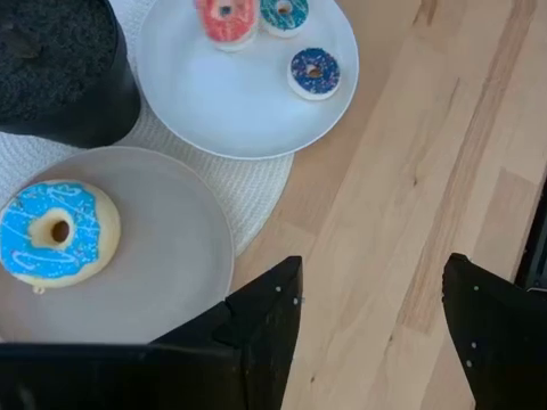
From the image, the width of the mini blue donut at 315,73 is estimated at 4.7 cm.
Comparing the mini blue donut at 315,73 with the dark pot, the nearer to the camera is the dark pot.
